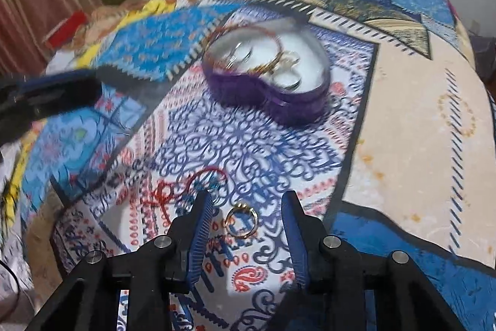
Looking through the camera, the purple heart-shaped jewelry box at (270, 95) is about 15.5 centimeters away.
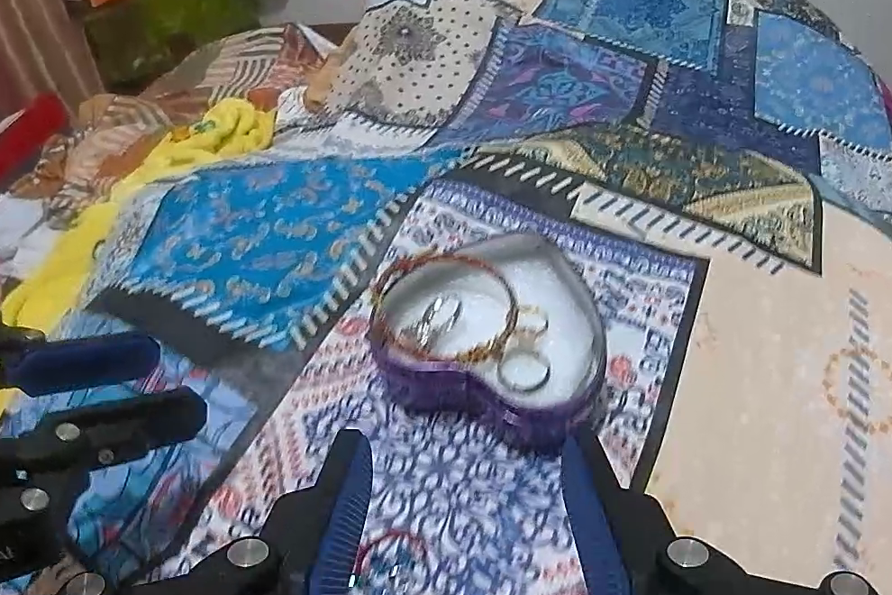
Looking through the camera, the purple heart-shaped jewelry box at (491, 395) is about 21.4 centimeters away.
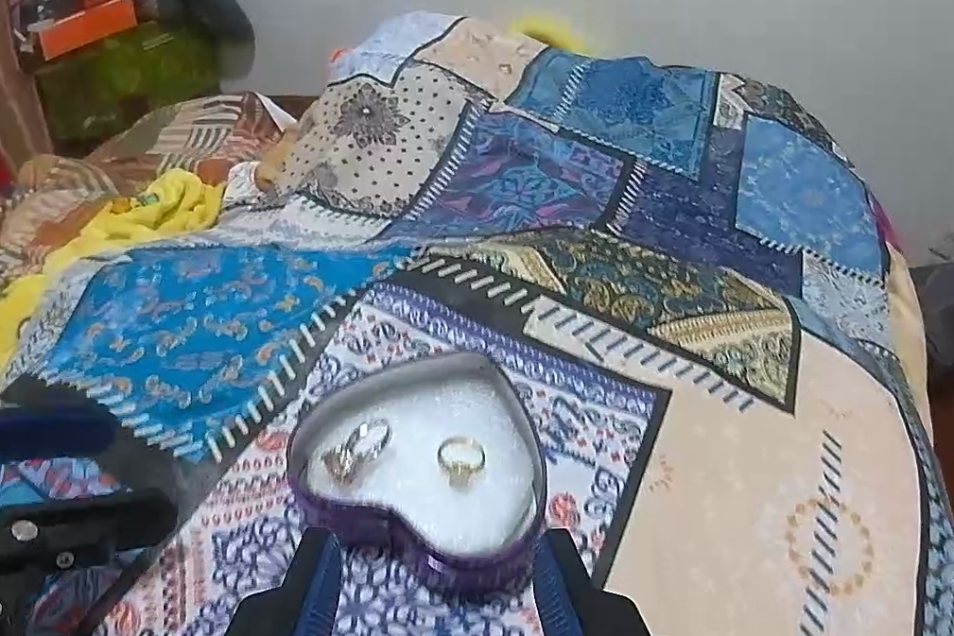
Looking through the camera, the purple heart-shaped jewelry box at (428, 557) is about 20.2 centimeters away.
